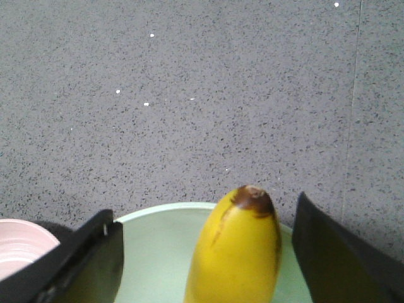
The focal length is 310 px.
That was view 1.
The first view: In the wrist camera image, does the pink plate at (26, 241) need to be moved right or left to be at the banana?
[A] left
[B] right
[B] right

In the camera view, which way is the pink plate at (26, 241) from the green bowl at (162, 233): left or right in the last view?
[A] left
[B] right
[A] left

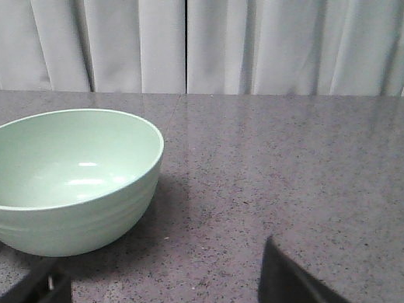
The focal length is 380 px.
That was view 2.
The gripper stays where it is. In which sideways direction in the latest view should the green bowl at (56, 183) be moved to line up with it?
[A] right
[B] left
[A] right

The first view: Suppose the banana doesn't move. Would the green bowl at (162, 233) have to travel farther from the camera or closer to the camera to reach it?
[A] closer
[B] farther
[A] closer

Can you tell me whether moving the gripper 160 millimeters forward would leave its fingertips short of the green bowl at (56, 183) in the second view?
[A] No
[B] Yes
[B] Yes

